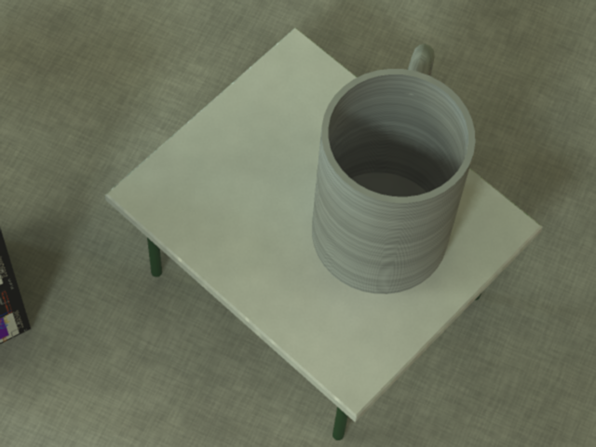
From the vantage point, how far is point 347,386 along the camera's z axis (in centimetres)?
74.6

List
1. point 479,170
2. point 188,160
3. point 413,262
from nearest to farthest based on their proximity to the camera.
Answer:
point 413,262, point 188,160, point 479,170

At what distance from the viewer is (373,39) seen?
3.090 ft

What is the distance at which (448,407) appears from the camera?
84.0cm

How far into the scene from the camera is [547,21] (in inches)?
37.48

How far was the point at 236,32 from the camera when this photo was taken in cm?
94.1

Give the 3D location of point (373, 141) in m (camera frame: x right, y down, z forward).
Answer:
(0.037, -0.040, 0.764)

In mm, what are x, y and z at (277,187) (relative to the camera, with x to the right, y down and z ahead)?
(-11, -18, 793)

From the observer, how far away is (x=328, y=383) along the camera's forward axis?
0.747 meters

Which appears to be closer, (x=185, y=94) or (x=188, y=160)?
(x=188, y=160)

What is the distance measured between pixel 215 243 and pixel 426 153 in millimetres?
113

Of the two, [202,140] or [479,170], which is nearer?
[202,140]

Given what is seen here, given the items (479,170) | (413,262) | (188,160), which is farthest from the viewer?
(479,170)

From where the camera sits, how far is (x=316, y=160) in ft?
2.626

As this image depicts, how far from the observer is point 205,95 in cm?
92.0

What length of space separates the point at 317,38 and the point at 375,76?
0.237 metres

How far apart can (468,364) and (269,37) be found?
235 mm

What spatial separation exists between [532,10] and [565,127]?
83mm

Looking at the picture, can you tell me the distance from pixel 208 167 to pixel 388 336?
128 mm

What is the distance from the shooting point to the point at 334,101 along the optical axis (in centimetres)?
70.2

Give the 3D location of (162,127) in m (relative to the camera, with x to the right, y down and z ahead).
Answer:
(-0.079, -0.056, 0.910)

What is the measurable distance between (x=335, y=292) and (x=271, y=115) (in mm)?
105

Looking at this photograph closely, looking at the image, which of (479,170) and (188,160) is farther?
(479,170)
